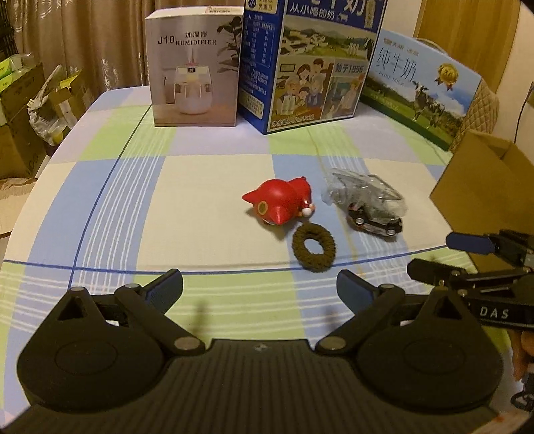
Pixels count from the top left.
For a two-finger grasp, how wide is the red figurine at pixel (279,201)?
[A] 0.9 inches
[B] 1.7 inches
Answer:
[B]
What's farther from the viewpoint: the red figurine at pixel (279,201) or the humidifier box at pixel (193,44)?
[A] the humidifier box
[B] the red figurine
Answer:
[A]
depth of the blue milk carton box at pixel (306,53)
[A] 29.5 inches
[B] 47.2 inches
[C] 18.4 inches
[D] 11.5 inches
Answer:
[D]
